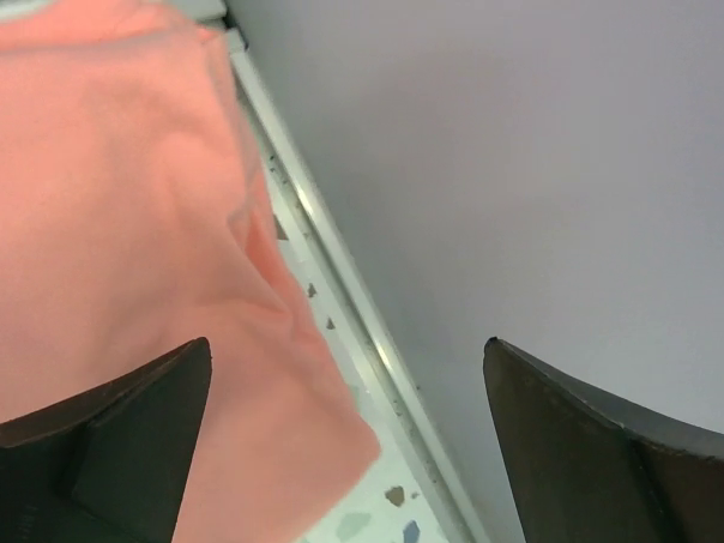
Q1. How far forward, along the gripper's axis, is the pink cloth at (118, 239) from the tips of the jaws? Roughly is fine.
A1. 5 centimetres

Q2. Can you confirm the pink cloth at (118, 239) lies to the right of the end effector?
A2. no

